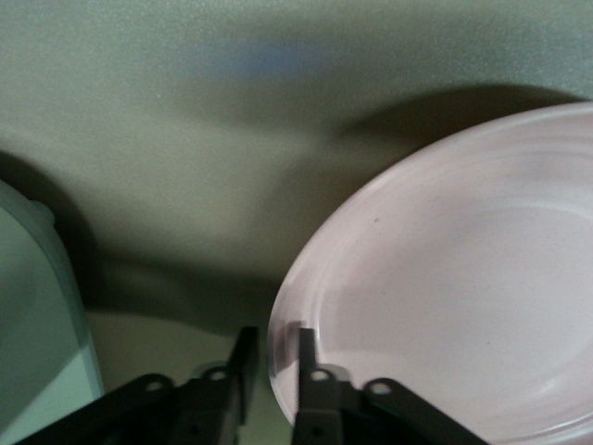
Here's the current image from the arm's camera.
Work out how far the spot at pixel (472, 107) is from the camera's viewpoint.
Approximately 12.2 cm.

How far from the spot at pixel (39, 235) is the spot at pixel (423, 278)?
Approximately 14.8 cm.

Could you estimate how far the spot at pixel (429, 133) is from the camera?
Approximately 12.6 cm.

Could you estimate how far the spot at pixel (263, 87) is from the camera?
Approximately 12.1 cm.

depth of the spot at pixel (39, 235)
Approximately 12.7 cm.

Find the depth of the spot at pixel (423, 278).
Approximately 14.9 cm.

What distance separates the spot at pixel (211, 410) from the camera?
Approximately 9.4 cm.

